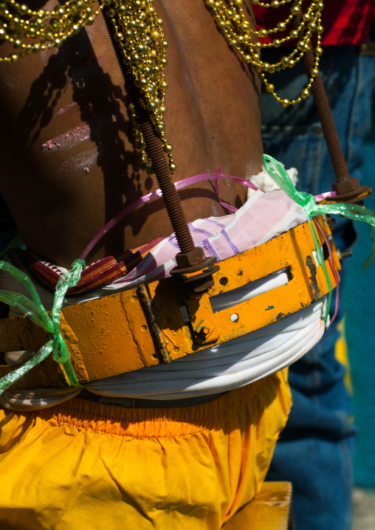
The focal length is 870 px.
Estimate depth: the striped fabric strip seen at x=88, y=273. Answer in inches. 35.2 inches
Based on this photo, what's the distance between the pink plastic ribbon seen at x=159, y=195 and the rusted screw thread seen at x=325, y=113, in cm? 24.4 centimeters
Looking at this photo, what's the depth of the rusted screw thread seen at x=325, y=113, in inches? 40.6 inches
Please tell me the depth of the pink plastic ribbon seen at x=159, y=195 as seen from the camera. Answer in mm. 923 millimeters
